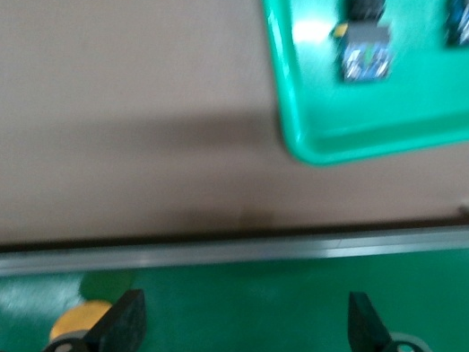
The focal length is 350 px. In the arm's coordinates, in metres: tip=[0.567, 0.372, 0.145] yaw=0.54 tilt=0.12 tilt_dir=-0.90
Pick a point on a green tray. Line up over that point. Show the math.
Green tray: at (443, 96)
Spot straight below the gripper: (256, 202)
Gap right in the picture: about 0.159 m
Gap up in the picture: about 0.091 m
Picture right, in the arm's axes = (cos(yaw), sin(yaw)) = (cos(0.54), sin(0.54)) = (0.858, 0.514)
Picture up, in the arm's axes = (-sin(yaw), cos(yaw)) = (-0.514, 0.858)
Move = gap right * picture right + gap up * picture up = 0.159 * (0.858, 0.514) + 0.091 * (-0.514, 0.858) = (0.090, 0.160) m
Target = tip + move = (0.567, 0.372) + (0.090, 0.160) = (0.657, 0.532) m
Distance to move = sqrt(0.090^2 + 0.160^2) = 0.184 m
Lined up before the move (within 0.02 m)? 0.184 >= 0.02, so no
